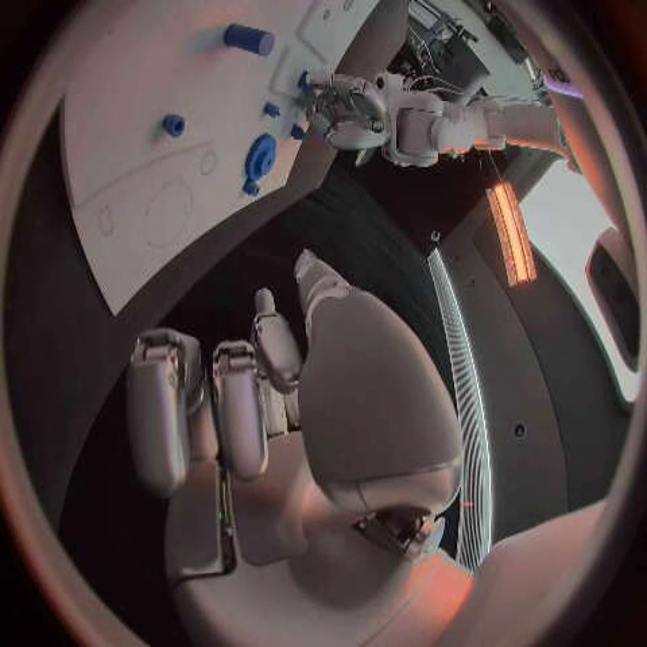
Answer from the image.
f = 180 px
<question>The surface at x=417, y=202 is how far from the camera?</question>
<answer>about 225 cm</answer>
<question>The surface at x=185, y=256 is how far from the camera?</question>
<answer>about 21 cm</answer>
<question>The surface at x=454, y=294 is how far from the camera?</question>
<answer>about 176 cm</answer>
<question>The surface at x=185, y=152 is how far from the camera?</question>
<answer>about 11 cm</answer>
<question>The surface at x=298, y=166 is how far from the camera?</question>
<answer>about 39 cm</answer>
<question>The surface at x=368, y=217 is how far from the camera?</question>
<answer>about 184 cm</answer>
